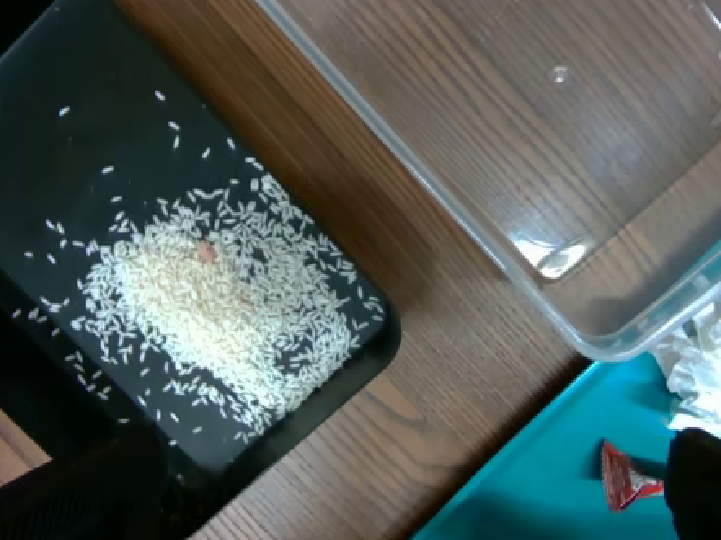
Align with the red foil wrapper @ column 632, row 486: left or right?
right

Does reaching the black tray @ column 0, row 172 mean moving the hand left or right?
left

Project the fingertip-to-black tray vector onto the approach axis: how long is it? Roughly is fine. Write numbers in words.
twenty-one centimetres

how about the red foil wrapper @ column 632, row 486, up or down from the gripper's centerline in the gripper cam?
down

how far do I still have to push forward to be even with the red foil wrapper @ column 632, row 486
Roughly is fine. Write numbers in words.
thirteen centimetres

